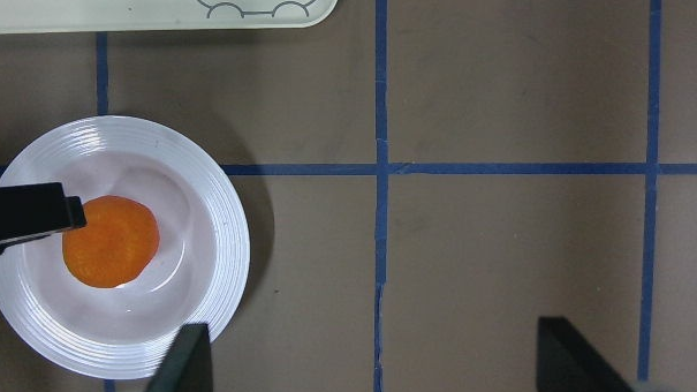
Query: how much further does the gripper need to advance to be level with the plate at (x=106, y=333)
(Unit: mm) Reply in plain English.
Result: Measured along the approach axis, the fingertips are short of the plate at (x=106, y=333) by 286 mm.
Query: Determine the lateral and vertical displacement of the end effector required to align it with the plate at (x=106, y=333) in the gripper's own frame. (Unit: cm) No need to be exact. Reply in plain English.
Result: The in-plane displacement from the gripper axis to the plate at (x=106, y=333) amounts to 21 cm to the left and 14 cm down.
